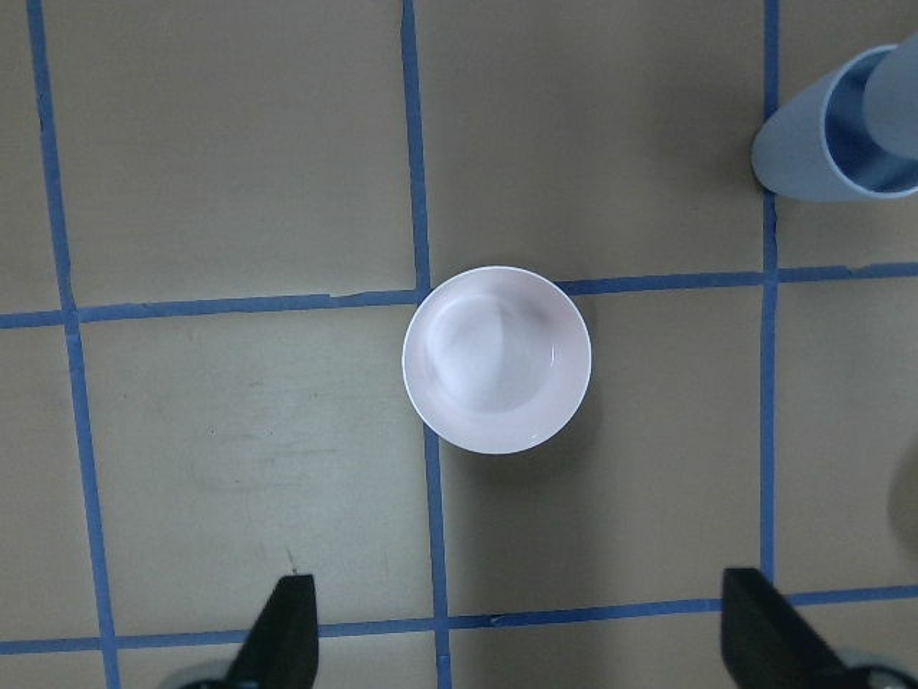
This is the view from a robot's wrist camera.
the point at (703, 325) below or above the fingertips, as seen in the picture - Above.
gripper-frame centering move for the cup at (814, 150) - Right by 178 millimeters, then up by 143 millimeters.
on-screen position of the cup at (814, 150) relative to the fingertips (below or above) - Above.
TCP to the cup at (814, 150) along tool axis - 215 millimeters.
